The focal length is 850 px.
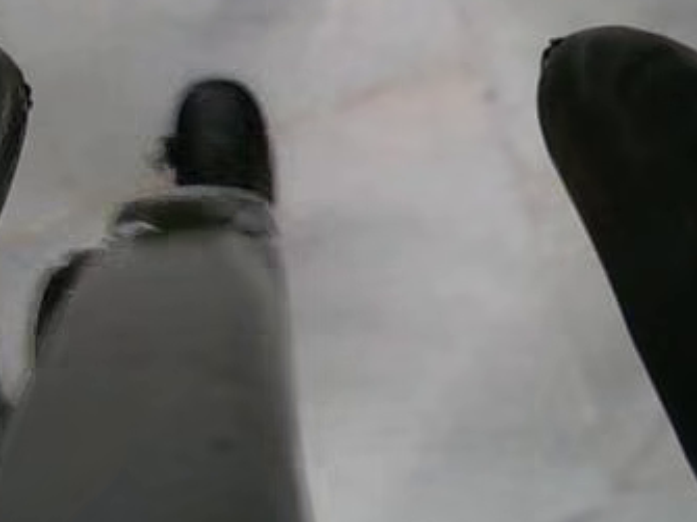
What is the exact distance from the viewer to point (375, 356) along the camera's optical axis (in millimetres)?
661

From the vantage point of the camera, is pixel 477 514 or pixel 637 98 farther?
pixel 477 514

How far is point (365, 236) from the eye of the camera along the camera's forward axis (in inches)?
25.32

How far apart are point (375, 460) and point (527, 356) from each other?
0.143 metres

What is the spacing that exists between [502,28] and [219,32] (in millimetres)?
208

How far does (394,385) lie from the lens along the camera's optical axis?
0.666 metres

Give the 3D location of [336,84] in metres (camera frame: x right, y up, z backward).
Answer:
(-0.009, 0.130, -0.613)

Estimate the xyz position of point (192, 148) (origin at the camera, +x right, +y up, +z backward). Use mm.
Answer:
(-112, 81, -595)

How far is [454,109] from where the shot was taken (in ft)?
2.060

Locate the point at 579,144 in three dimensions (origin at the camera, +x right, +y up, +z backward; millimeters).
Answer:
(26, 13, -96)

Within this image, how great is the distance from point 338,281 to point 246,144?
128mm

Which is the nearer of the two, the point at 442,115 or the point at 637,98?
the point at 637,98

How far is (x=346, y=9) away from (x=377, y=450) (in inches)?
13.30

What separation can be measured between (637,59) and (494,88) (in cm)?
55.6

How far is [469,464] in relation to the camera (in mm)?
703

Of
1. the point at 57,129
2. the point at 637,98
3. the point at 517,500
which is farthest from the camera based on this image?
the point at 517,500

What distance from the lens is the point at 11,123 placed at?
96 millimetres

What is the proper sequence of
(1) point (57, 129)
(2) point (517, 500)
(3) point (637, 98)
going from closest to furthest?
1. (3) point (637, 98)
2. (1) point (57, 129)
3. (2) point (517, 500)

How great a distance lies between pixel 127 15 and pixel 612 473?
520 millimetres

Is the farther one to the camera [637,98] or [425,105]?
[425,105]

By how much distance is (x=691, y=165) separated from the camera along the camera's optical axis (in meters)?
0.077

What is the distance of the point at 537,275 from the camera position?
2.192 feet

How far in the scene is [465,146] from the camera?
635mm
